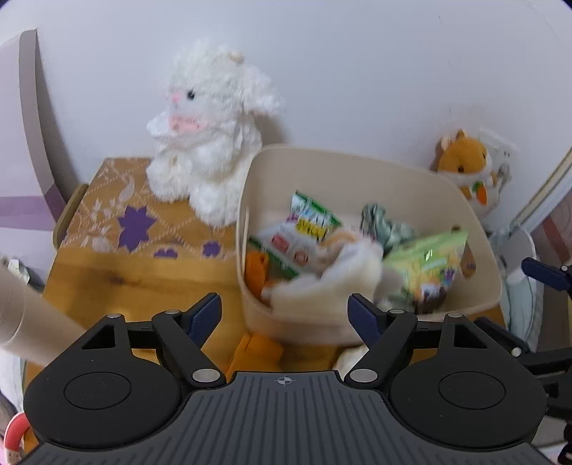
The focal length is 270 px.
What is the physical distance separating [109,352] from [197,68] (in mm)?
284

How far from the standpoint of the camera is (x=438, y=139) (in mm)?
409

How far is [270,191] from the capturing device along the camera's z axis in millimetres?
347

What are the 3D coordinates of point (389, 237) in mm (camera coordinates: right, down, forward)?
(144, 1, 343)

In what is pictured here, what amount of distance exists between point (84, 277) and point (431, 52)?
59.3 centimetres

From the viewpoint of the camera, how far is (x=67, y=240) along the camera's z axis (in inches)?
12.40

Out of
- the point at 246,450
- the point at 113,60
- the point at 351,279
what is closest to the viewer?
the point at 246,450

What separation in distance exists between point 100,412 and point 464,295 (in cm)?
37.9

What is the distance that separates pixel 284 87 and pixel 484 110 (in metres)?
0.368

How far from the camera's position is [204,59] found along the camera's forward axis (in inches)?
9.28

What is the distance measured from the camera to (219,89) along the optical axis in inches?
10.03

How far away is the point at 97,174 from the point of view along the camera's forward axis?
401mm

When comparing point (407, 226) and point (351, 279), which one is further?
point (407, 226)

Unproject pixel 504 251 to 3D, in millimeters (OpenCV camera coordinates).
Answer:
(497, 32, 448)

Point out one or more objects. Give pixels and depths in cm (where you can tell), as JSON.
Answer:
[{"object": "cream cloth", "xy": [343, 275], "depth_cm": 22.1}, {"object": "cream bin", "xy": [357, 167], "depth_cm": 32.7}, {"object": "white plush lamb", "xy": [211, 132], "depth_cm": 27.4}, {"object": "patterned box", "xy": [118, 214], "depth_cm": 35.7}, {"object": "orange hamster plush", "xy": [468, 165], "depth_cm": 36.4}, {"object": "cardboard tube", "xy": [32, 322]}]

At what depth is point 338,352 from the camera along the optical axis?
0.288 metres

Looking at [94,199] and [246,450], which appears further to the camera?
[94,199]

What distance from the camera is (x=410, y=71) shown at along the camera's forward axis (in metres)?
0.314
